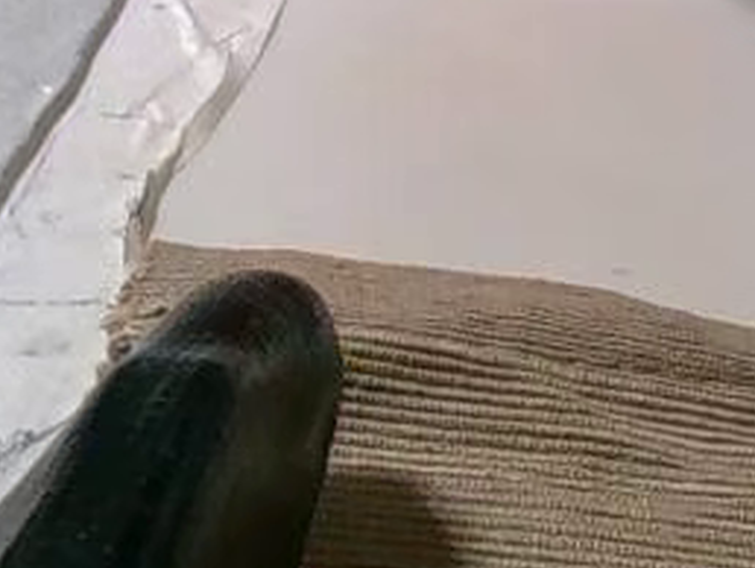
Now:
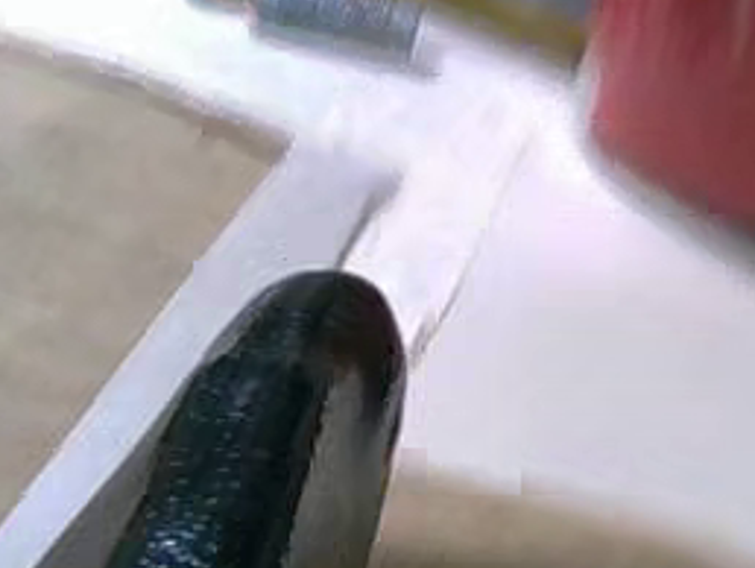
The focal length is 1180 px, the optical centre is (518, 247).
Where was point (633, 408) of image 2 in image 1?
[519, 135]
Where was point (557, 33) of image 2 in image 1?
out of view
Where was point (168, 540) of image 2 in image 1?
on the gripper
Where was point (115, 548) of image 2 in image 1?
on the gripper
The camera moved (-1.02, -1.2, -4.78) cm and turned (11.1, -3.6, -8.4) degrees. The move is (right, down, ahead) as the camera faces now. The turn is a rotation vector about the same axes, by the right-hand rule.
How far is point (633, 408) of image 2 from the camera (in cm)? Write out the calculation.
In image 1: (519, 135)
Lens distortion: small
Corrected for the turn = (519, 135) rotated by (-11.1, 3.6, 8.4) degrees = (593, 370)
Disparity in x = 593 − 633 = -40 px
Pixels from centre = 593 − 518 = 75 px
Depth = (focal length × move right − pixels from centre × move ahead) / disparity = (1180 × (-1.02) − 75 × (-4.78)) / (-40) = (-1203.6 − (-358.5)) / (-40) = -845.1 / (-40) = 21.1 cm
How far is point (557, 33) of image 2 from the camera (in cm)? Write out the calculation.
In image 1: out of view, so can't triangulate
Estimated depth ≈ 35.8 cm
